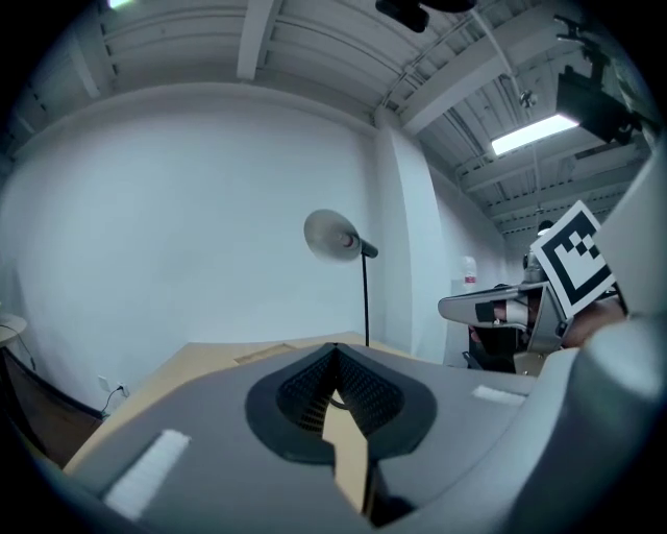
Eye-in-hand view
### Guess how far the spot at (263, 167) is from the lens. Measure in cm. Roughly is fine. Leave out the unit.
92

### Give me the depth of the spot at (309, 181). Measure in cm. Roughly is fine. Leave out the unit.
106

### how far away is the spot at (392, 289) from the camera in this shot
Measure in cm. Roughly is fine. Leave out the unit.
117

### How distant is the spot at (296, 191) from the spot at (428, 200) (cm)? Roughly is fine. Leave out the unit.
123

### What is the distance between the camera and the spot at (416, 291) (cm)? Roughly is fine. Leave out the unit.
106

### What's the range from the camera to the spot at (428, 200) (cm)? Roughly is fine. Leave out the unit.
134

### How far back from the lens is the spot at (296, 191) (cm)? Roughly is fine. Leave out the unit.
101

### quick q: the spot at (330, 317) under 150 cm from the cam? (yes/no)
Yes

